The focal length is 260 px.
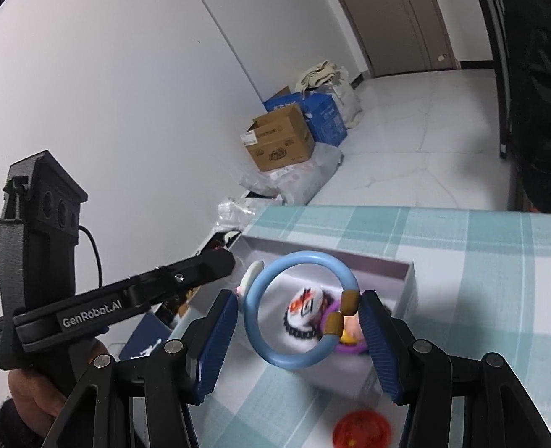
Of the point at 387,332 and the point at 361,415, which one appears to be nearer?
the point at 387,332

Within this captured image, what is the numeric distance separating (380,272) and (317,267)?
6.8 cm

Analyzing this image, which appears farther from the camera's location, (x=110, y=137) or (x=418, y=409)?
(x=110, y=137)

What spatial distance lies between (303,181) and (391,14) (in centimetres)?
183.2

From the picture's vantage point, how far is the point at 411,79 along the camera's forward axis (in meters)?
1.655

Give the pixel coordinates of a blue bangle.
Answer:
(292, 267)

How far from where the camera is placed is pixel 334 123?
127.8 centimetres

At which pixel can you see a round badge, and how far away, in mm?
(304,309), 204 mm

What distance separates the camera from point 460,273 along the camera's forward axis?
0.590 ft

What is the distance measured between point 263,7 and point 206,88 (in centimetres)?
75.6

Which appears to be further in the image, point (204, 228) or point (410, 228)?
point (204, 228)

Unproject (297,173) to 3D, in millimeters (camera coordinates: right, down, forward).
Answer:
(89, -211, 1073)

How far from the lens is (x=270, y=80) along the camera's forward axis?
1.304 m

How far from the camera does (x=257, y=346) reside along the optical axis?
0.363 feet

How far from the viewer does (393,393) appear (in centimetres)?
5.7

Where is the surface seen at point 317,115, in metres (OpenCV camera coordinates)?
(0.197, -0.533, 1.180)

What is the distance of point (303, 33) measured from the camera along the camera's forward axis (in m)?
1.451

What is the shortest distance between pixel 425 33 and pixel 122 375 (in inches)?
97.19

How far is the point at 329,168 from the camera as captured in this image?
1132 mm
